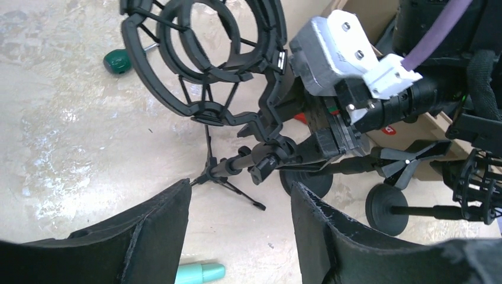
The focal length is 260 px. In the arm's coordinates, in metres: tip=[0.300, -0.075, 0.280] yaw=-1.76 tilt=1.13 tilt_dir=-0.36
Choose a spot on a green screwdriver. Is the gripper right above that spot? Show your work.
Green screwdriver: at (115, 59)
Where the gripper would land: (186, 200)
Error right in the picture ≈ -0.118 m
Error up in the picture ≈ 0.193 m
Picture right, in the arm's axes = (cos(yaw), sin(yaw)) = (cos(-1.76), sin(-1.76)) = (-0.188, -0.982)
Picture up, in the arm's axes = (-sin(yaw), cos(yaw)) = (0.982, -0.188)
Move = error right × picture right + error up × picture up = -0.118 × (-0.188, -0.982) + 0.193 × (0.982, -0.188) = (0.212, 0.080) m
New position = tip + move = (0.300, -0.075) + (0.212, 0.080) = (0.512, 0.005) m
Length of the move = √(0.212² + 0.080²) = 0.227 m
Lined up (within 0.02 m)? 0.227 ≥ 0.02, so no
